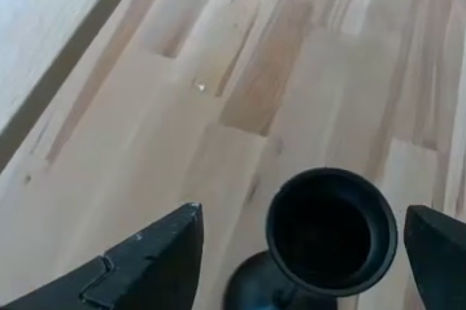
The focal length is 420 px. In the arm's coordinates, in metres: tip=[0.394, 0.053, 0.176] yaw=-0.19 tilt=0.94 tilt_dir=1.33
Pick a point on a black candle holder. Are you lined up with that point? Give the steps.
Black candle holder: pixel (329, 232)
Going straight down, the gripper lands at: (301, 245)
Offset right in the image ≈ 0.008 m
Offset up in the image ≈ 0.005 m
Image right, in the arm's axes = (cos(yaw), sin(yaw)) = (cos(-0.19), sin(-0.19)) = (0.982, -0.189)
Image up, in the arm's axes = (-sin(yaw), cos(yaw)) = (0.189, 0.982)
Move = offset right · image right + offset up · image up = 0.008 · (0.982, -0.189) + 0.005 · (0.189, 0.982) = (0.009, 0.003) m
New position = tip + move = (0.394, 0.053) + (0.009, 0.003) = (0.403, 0.056) m
Length of the move = √(0.009² + 0.003²) = 0.009 m
Lined up (within 0.02 m)? 0.009 < 0.02, so yes
